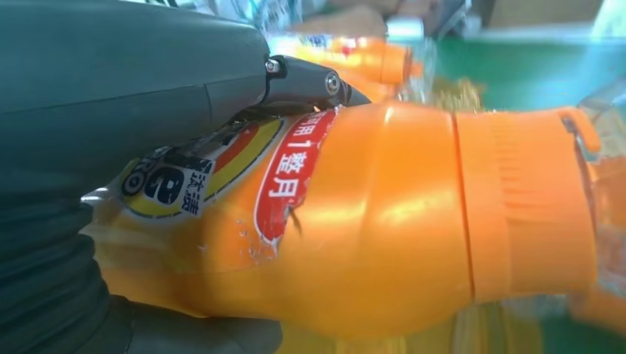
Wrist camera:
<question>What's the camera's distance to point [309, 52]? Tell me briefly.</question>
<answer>Point [309, 52] appears at a camera distance of 395 millimeters.</answer>
